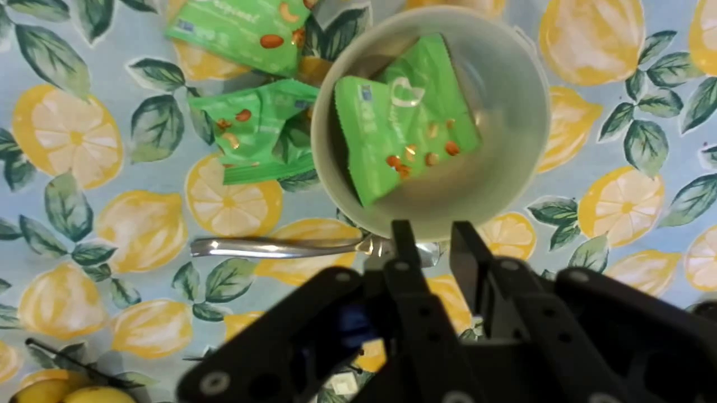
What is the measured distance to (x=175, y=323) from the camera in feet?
1.25

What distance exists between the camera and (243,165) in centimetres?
30.2

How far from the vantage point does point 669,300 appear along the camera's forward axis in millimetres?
404

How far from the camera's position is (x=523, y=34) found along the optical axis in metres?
0.29

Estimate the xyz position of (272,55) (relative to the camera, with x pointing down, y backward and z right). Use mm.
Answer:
(-95, -266, -56)

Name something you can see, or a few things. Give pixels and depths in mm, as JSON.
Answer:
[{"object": "small pale grey bowl", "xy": [518, 140], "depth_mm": 269}, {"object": "spoon", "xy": [285, 247], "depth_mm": 343}, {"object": "green sachet", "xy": [386, 131], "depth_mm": 253}]

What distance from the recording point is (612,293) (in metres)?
0.11

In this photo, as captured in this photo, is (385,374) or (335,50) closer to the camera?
(385,374)

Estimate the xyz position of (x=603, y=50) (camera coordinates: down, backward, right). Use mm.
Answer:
(-109, -295, 174)

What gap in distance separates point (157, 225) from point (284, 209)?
10.4 centimetres

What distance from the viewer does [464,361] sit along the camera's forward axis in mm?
79

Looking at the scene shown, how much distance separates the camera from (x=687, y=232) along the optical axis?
37.0cm

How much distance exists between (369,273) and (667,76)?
1.010 feet

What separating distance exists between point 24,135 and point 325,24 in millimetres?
230

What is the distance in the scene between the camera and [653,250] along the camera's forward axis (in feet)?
1.24

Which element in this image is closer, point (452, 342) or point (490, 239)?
point (452, 342)

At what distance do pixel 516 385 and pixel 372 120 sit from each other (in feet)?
0.61

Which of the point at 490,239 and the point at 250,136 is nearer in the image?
the point at 250,136
